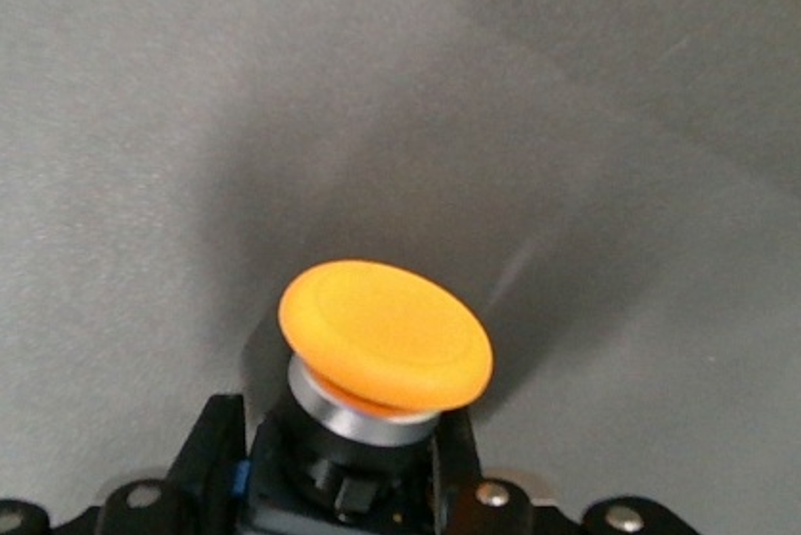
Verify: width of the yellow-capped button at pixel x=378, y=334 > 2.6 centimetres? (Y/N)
Y.
